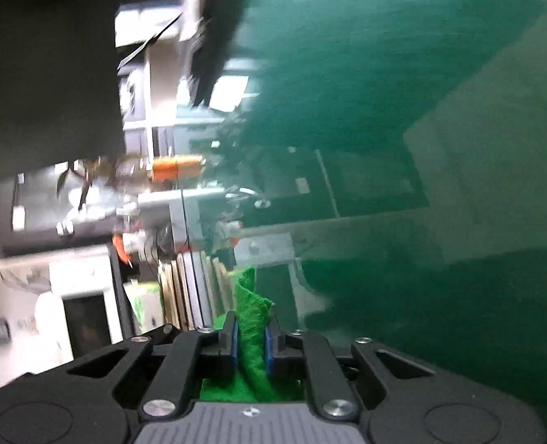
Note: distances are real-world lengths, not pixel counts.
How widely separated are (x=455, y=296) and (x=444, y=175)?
0.126 ft

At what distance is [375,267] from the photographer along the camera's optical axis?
0.120 m

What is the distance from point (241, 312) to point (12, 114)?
410 millimetres

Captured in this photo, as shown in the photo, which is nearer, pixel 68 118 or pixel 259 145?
pixel 259 145

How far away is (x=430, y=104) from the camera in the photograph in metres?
0.084

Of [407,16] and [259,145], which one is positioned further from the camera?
[259,145]

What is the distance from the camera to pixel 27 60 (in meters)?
0.221

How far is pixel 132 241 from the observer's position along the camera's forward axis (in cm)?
65.3

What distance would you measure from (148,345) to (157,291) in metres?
0.565

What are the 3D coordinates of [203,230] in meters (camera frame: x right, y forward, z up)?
(-0.103, 0.440, -0.011)

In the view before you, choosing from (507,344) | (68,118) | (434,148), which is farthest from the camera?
(68,118)

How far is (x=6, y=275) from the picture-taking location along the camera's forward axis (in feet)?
3.246

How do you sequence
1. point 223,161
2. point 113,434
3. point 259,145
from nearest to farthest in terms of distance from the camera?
point 113,434 < point 259,145 < point 223,161

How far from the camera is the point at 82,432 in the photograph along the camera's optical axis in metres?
0.040

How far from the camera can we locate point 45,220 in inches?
41.35

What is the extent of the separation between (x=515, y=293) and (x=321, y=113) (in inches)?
4.48

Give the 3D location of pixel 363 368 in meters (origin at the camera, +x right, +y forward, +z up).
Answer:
(0.027, 0.078, -0.041)

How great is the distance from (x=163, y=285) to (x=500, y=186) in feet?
1.960

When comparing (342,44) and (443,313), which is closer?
(443,313)

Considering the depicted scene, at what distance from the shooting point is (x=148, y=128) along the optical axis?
4.861ft

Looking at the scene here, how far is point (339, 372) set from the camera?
7.0cm

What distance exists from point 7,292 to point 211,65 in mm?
1460

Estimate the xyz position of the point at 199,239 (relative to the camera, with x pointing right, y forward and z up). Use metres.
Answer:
(-0.115, 0.469, -0.027)
